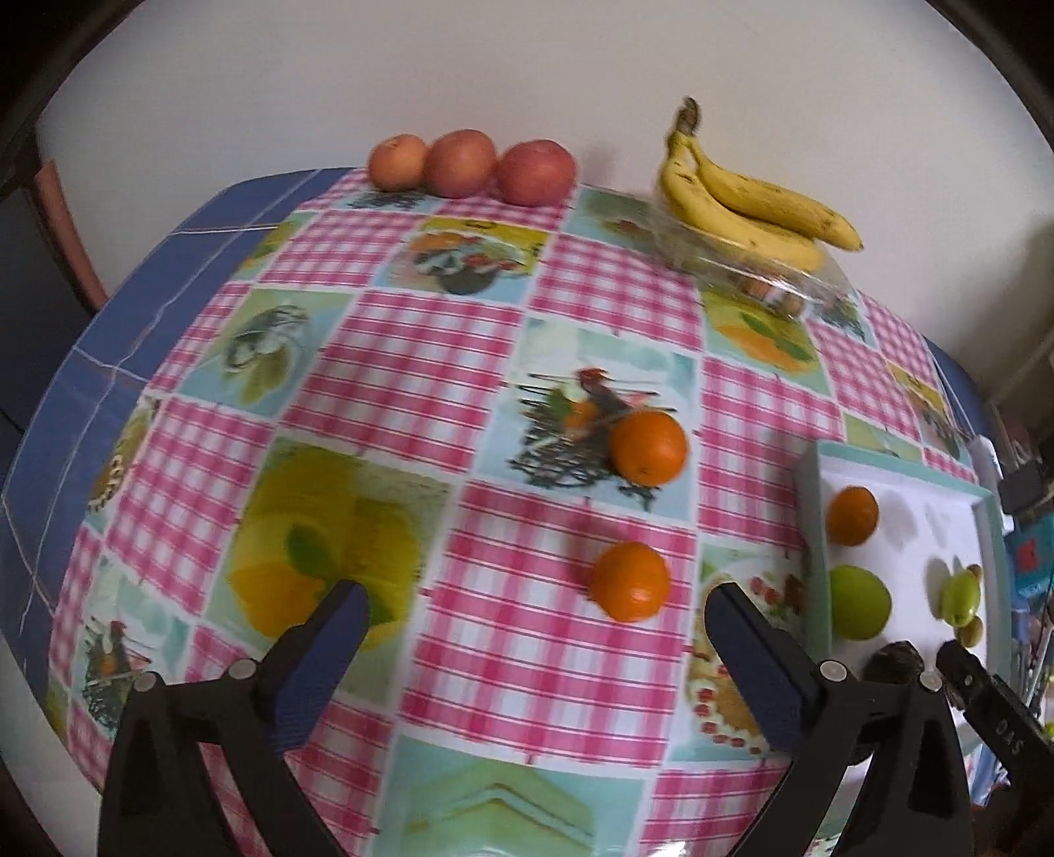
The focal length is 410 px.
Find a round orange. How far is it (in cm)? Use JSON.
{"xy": [631, 578], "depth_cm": 16.1}
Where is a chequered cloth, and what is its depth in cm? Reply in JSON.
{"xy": [587, 281], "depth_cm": 28.3}
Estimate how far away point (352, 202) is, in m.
0.340
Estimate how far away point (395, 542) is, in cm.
18.8
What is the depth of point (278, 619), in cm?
16.2
